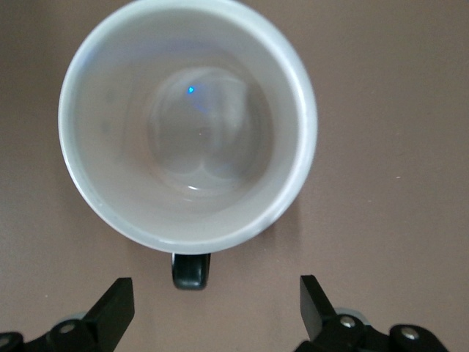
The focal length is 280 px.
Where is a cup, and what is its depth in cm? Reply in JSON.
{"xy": [187, 127], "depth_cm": 18.7}
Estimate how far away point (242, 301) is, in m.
0.206
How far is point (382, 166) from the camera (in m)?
0.196
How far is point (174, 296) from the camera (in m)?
0.203
